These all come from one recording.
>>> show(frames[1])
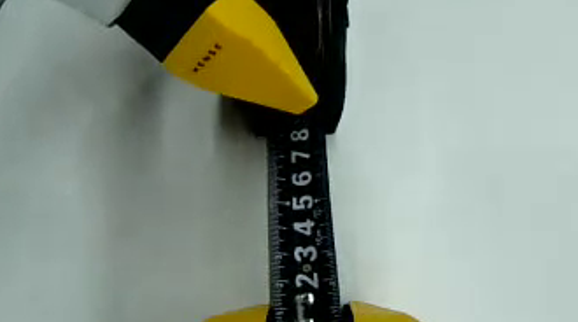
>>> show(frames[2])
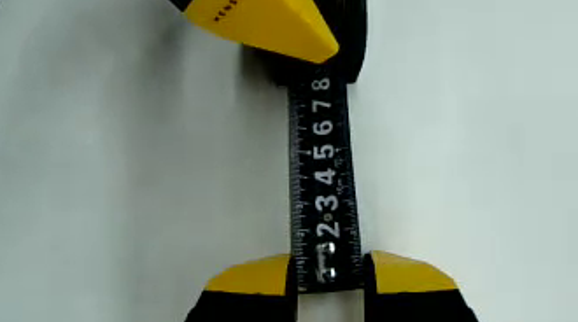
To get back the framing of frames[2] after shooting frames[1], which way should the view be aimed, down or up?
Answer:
down
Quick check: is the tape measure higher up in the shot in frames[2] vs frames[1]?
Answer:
yes
